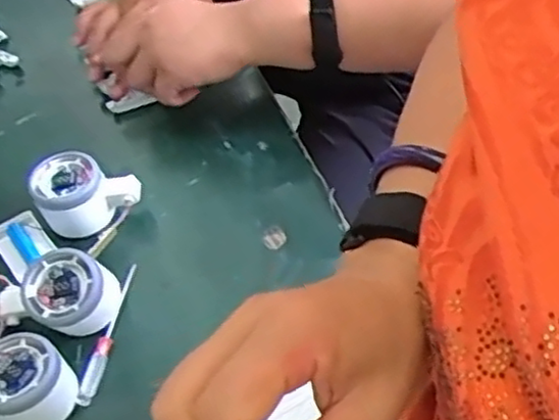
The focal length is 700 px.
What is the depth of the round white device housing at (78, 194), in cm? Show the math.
Opposite edges: (27, 188), (142, 188)
Actual size across the line of sight ≈ 10.0 cm
Apparent size = 142 − 27 = 115 px
Distance = focal length × actual size ÷ apparent size = 700 × 10.0 ÷ 115 = 60.9 cm
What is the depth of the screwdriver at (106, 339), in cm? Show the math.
Opposite edges: (134, 264), (81, 406)
Actual size across the line of sight ≈ 11.9 cm
Apparent size = √((134 − 81)² + (406 − 264)²) = 152 px
Distance = focal length × actual size ÷ apparent size = 700 × 11.9 ÷ 152 = 54.8 cm
